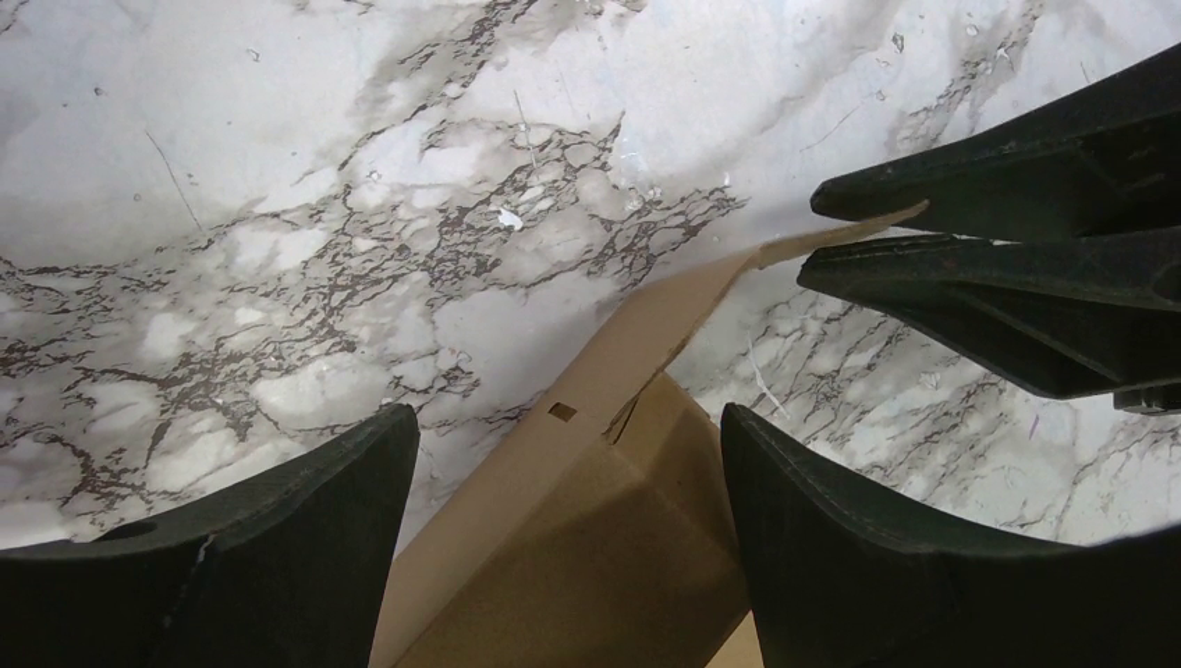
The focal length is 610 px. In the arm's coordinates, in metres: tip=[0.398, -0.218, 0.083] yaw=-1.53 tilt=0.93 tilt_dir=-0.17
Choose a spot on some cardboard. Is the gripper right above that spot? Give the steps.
Cardboard: pixel (599, 557)
Where the gripper would land: (566, 417)
Offset right in the image ~ 0.000 m
Offset up in the image ~ -0.026 m
Image right, in the arm's axes = (cos(yaw), sin(yaw)) = (cos(-1.53), sin(-1.53)) = (0.041, -0.999)
Image up, in the arm's axes = (-sin(yaw), cos(yaw)) = (0.999, 0.041)
Move = offset right * image right + offset up * image up = 0.000 * (0.041, -0.999) + (-0.026) * (0.999, 0.041) = (-0.026, -0.001) m
Target = tip + move = (0.398, -0.218) + (-0.026, -0.001) = (0.372, -0.219) m
Length of the move = sqrt((-0.026)**2 + (-0.001)**2) = 0.026 m
Lined up (within 0.02 m)? 0.026 >= 0.02, so no
